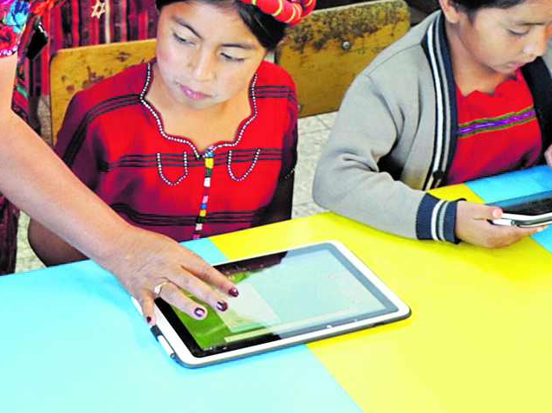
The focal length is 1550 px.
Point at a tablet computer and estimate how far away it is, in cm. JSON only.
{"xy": [282, 306], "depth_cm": 167.9}
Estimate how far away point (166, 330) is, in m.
1.63
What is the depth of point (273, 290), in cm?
170.3
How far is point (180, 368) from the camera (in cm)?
159.7
